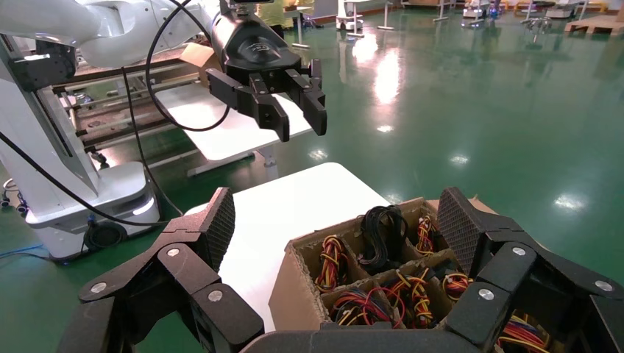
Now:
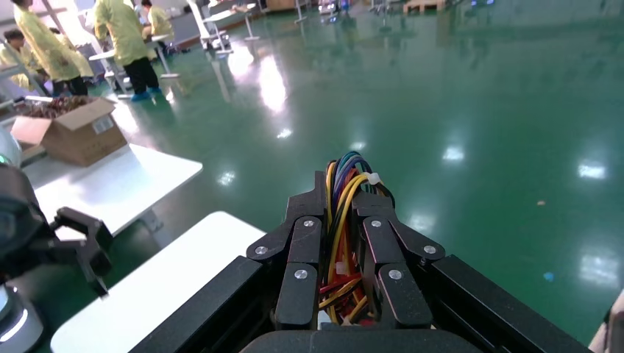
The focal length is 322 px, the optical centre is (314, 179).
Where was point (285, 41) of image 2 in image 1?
[416, 37]
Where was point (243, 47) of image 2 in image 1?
[373, 34]
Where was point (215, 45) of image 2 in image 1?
[349, 26]
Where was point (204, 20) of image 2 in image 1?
[345, 0]
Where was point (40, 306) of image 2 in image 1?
[160, 201]
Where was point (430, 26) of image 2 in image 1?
[592, 53]
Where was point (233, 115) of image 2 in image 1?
[349, 94]
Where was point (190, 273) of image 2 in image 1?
[300, 203]
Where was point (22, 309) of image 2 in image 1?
[151, 197]
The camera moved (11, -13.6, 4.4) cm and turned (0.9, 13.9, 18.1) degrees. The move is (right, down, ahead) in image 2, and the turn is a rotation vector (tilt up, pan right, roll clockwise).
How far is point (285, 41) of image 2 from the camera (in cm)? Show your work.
Match in image 1: (416, 37)
Lens distortion: small
Without the rotation = (416, 37) rotated by (-0.9, -13.9, -18.1) degrees = (290, 35)
Shift in y = 35 − 41 = -6 px, too small to triangulate
Estimated depth ≈ 639.8 cm
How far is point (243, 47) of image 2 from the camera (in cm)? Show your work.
Match in image 1: (373, 34)
Lens distortion: small
Without the rotation = (373, 34) rotated by (-0.9, -13.9, -18.1) degrees = (249, 41)
Shift in x = 249 − 243 = 6 px, too small to triangulate
Estimated depth ≈ 661.8 cm
